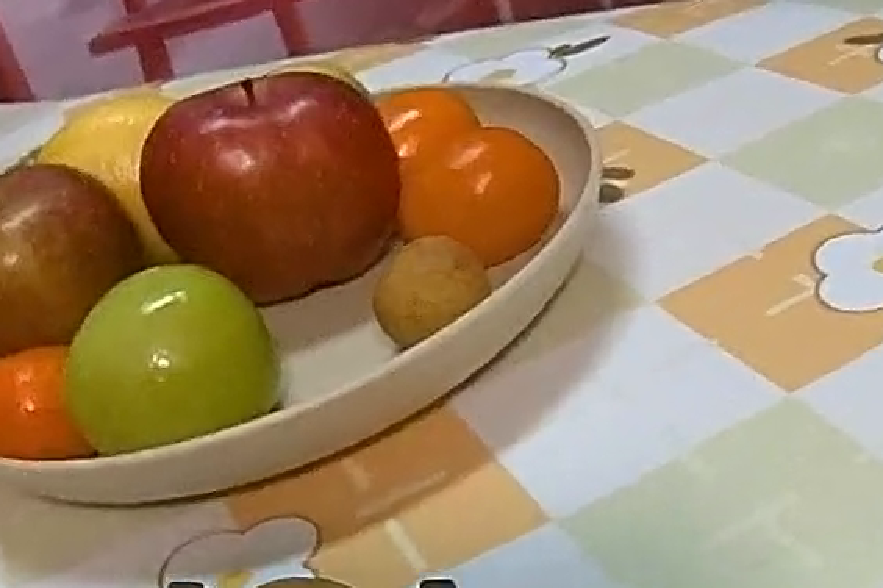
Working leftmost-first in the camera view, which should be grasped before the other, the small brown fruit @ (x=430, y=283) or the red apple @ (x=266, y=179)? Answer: the red apple
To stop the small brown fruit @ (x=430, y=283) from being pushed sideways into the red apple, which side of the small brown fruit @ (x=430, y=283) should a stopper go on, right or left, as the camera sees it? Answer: left
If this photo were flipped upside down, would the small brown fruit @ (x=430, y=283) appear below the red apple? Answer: no
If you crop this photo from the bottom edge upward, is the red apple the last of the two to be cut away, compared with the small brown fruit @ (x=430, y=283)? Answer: yes
